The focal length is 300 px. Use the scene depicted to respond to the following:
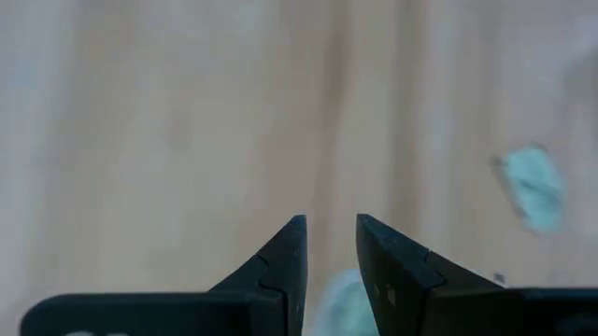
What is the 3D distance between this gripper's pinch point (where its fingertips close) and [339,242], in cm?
10.1

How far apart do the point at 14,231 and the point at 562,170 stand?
380mm

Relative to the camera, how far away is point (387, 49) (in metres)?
0.223

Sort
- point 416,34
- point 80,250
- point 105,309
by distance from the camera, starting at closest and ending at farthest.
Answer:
point 105,309 → point 80,250 → point 416,34

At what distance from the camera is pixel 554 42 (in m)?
0.233

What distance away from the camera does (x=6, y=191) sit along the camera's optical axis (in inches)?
7.60

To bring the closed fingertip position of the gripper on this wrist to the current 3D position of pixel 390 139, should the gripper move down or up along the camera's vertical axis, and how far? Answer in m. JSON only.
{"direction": "up", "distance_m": 0.042}

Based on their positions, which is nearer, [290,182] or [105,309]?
[105,309]

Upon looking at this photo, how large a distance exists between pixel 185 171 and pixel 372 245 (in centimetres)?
15.4

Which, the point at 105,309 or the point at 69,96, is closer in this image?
the point at 105,309

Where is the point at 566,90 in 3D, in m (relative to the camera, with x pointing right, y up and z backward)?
(0.203, 0.062, -0.230)

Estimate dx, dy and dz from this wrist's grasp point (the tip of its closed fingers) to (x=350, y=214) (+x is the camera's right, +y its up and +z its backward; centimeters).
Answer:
(2.4, -1.0, -9.8)

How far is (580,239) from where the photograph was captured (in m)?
0.217

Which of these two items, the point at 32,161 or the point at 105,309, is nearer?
the point at 105,309

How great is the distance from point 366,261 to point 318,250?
114 millimetres

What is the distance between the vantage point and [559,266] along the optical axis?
21.4cm

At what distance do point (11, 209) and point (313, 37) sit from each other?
0.231 m

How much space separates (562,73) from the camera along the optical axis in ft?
0.758

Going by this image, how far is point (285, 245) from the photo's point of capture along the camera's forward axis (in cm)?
8.0

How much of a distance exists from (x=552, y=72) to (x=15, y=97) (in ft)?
1.268

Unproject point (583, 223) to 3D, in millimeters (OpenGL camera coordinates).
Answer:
(206, -38, -219)

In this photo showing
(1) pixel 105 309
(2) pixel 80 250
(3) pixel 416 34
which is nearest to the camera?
(1) pixel 105 309

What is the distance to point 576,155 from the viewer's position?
22.4cm

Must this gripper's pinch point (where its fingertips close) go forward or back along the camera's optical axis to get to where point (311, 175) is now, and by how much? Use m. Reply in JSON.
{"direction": "forward", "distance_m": 0.099}

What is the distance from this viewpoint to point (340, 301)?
198mm

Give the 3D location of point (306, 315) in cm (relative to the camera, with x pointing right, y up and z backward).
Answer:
(0.3, -9.5, -19.8)

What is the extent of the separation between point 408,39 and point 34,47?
0.866 ft
